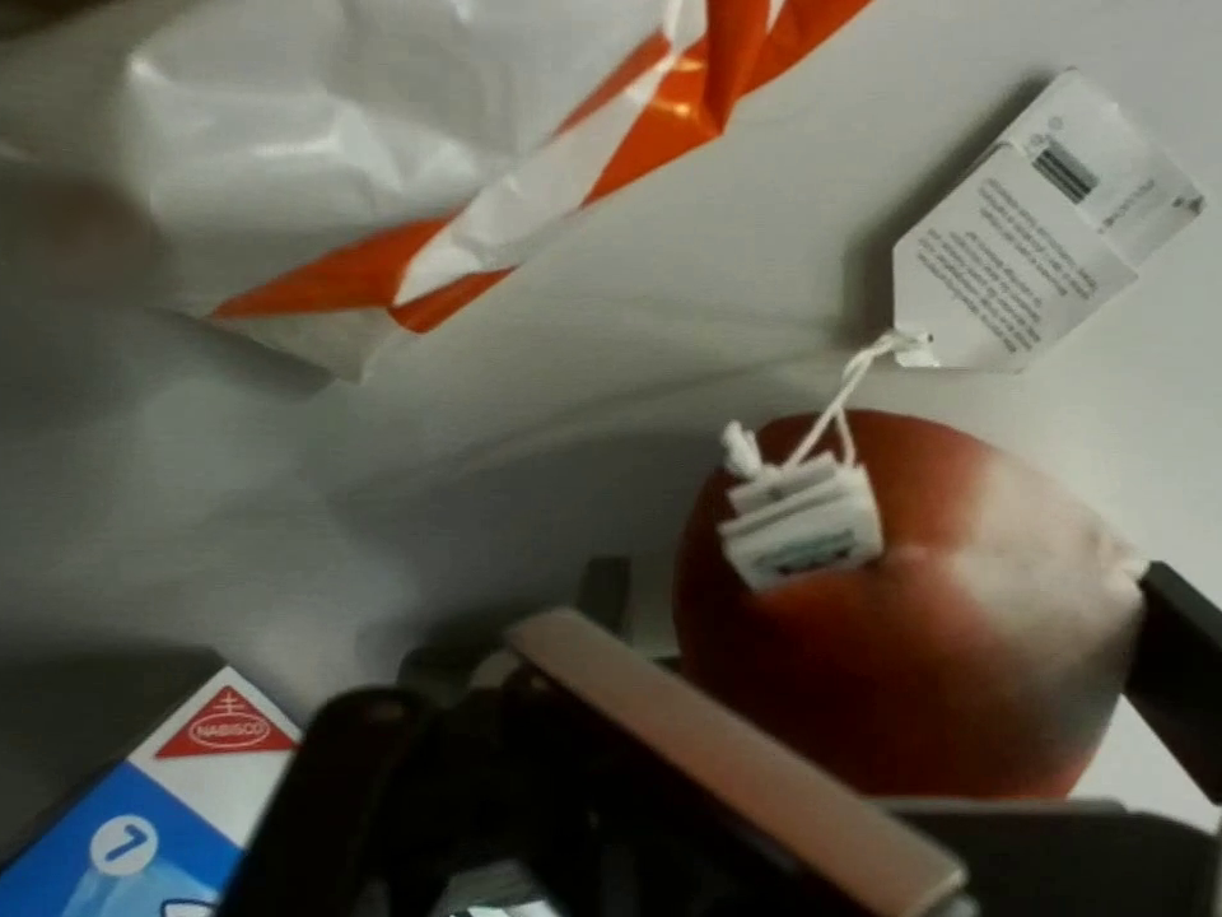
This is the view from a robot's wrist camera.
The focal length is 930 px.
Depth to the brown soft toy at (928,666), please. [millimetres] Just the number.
131
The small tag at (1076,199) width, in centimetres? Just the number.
3.2
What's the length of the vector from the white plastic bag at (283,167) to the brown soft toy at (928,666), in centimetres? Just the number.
10.1
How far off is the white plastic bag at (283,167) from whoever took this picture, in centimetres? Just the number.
8.8
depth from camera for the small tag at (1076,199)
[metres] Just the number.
0.155
